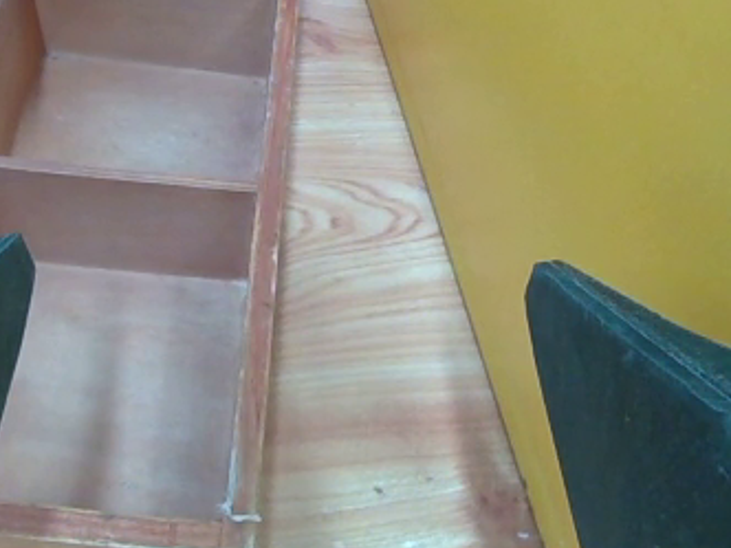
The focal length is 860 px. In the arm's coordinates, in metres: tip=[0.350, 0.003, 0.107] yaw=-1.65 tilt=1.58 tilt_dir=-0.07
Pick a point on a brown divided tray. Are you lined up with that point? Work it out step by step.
Brown divided tray: pixel (115, 130)
Going straight down, the gripper lands at: (264, 392)
Error right in the image ≈ -0.052 m
Error up in the image ≈ 0.109 m
Image right, in the arm's axes = (cos(yaw), sin(yaw)) = (cos(-1.65), sin(-1.65)) = (-0.079, -0.997)
Image up, in the arm's axes = (-sin(yaw), cos(yaw)) = (0.997, -0.079)
Move = error right * image right + error up * image up = -0.052 * (-0.079, -0.997) + 0.109 * (0.997, -0.079) = (0.113, 0.043) m
Goal = tip + move = (0.350, 0.003) + (0.113, 0.043) = (0.463, 0.046) m
Length of the move = sqrt(0.113^2 + 0.043^2) = 0.121 m
Lined up (within 0.02 m)? 0.121 >= 0.02, so no
